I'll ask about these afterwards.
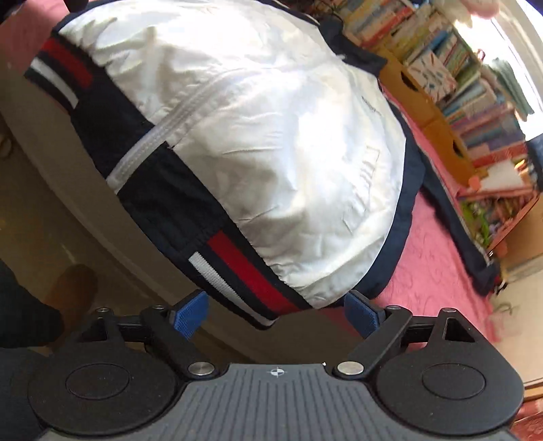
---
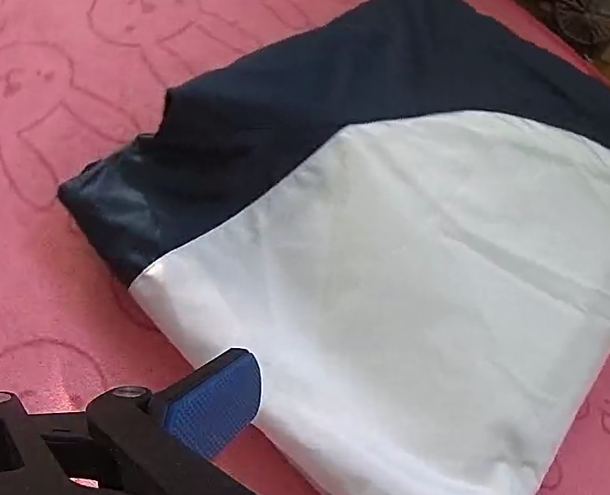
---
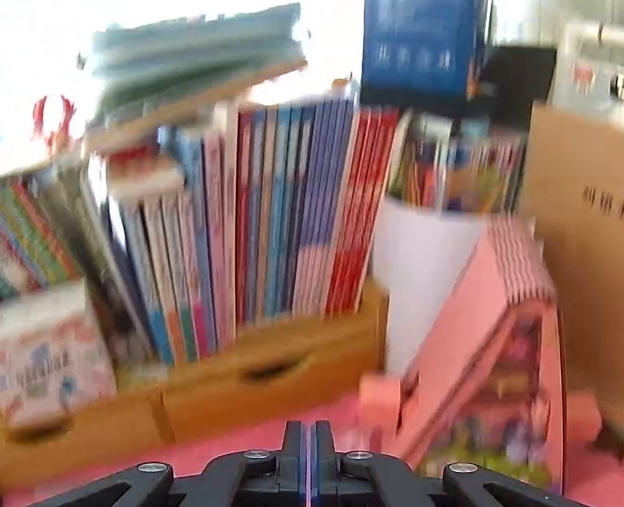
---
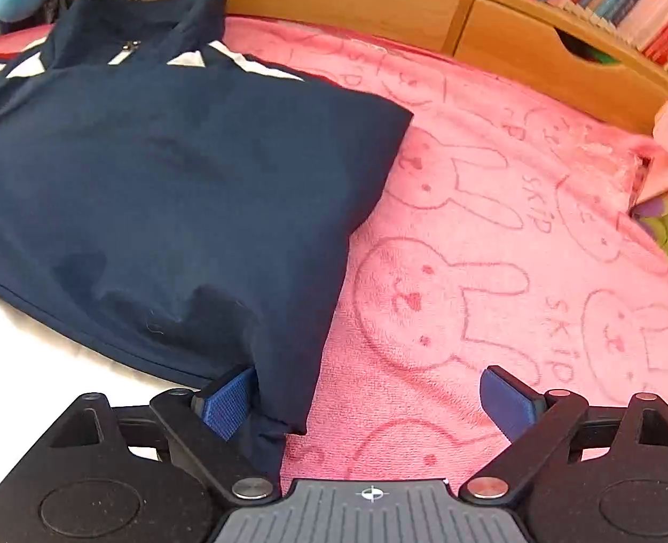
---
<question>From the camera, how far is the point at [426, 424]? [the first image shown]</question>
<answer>About 1.3 inches</answer>
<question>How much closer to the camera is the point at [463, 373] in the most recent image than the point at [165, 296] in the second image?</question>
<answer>1.6 inches</answer>
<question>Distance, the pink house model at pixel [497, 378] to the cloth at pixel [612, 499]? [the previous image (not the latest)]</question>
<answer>About 8.3 inches</answer>
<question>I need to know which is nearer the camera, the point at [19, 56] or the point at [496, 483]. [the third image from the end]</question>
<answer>The point at [496, 483]</answer>
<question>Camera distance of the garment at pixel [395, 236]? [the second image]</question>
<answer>About 9.8 inches</answer>
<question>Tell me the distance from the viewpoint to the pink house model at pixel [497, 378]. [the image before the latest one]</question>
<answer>About 12.5 inches</answer>
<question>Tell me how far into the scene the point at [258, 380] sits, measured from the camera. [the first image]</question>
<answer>About 2.1 inches</answer>
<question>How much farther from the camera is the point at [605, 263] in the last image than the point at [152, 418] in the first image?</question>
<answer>7.6 inches</answer>
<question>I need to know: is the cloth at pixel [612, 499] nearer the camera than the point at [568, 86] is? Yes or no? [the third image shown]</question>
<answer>Yes</answer>
